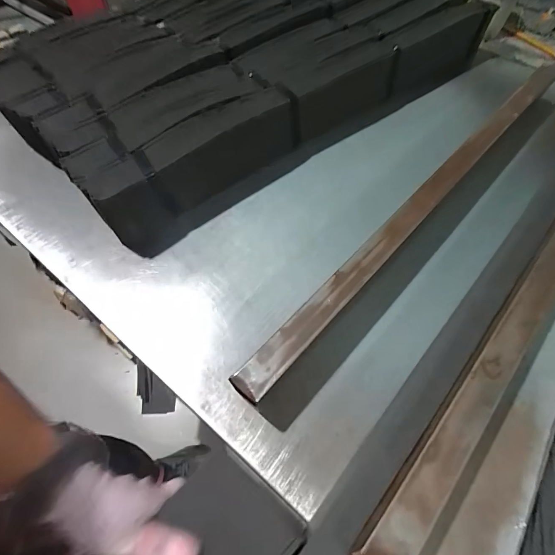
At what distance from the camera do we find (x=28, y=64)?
570mm

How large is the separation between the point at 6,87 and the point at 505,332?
83.6 centimetres

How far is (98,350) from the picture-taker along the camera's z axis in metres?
1.222

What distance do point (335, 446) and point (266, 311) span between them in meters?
0.194

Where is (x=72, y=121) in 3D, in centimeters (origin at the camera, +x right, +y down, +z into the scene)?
(-33.5, -25.7, 52.6)

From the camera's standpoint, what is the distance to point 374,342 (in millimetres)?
487

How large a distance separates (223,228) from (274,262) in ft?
0.350

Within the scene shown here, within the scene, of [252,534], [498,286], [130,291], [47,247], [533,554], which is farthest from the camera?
[533,554]

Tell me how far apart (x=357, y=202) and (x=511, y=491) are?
1.546 ft

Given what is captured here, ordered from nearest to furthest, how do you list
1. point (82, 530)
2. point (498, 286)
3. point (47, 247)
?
point (82, 530)
point (498, 286)
point (47, 247)

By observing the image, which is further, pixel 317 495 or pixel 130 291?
pixel 130 291

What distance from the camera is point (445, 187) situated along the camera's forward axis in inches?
21.20

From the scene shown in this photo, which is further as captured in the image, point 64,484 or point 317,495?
point 317,495

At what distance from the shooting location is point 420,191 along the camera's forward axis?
20.08 inches

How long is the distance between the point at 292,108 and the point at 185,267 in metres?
0.336

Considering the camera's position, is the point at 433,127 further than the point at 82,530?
Yes

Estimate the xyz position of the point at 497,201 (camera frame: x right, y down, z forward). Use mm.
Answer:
(414, -145, 615)

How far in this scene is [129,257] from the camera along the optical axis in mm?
535

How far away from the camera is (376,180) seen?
663 mm

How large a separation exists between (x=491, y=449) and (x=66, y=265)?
2.164ft

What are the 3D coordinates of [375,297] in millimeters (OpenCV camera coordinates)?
(152, 30, 517)

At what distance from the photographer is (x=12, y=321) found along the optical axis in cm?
113.1

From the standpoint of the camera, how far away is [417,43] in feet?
2.394
